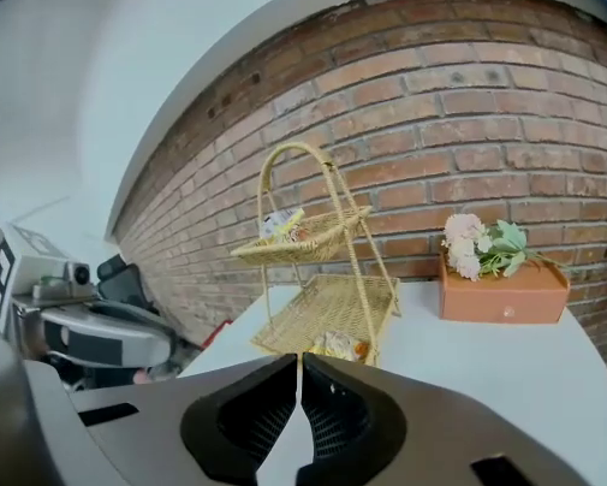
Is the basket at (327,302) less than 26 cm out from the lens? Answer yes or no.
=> No
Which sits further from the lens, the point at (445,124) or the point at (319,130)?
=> point at (319,130)
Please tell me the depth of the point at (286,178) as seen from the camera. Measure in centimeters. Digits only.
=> 48.1
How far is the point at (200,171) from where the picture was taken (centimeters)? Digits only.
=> 61.1
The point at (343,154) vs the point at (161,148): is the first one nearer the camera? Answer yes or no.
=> Yes
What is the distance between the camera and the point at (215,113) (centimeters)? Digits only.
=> 49.7
